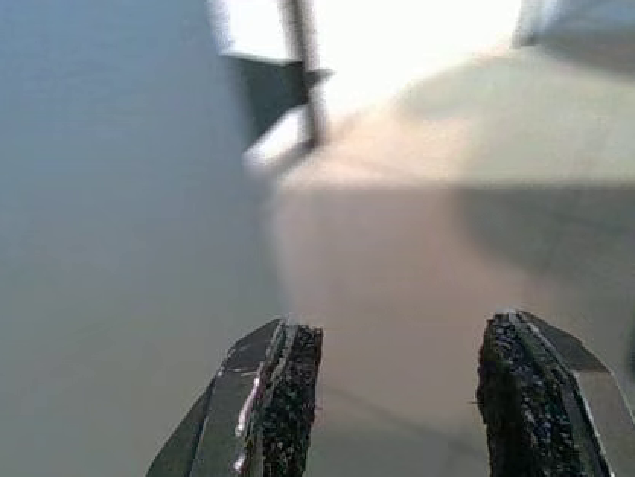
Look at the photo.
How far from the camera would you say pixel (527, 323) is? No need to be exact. Maybe 99 millimetres.
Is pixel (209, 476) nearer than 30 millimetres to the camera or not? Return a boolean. False
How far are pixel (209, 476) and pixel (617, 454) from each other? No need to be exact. Straight line: 47 millimetres.
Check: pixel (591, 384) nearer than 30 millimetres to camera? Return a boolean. False
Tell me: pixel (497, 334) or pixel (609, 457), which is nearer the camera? It's pixel (609, 457).
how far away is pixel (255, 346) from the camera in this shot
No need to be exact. It's 96 millimetres away.
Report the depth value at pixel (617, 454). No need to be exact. 68 millimetres, roughly.
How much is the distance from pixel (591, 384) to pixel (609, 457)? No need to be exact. 12 millimetres
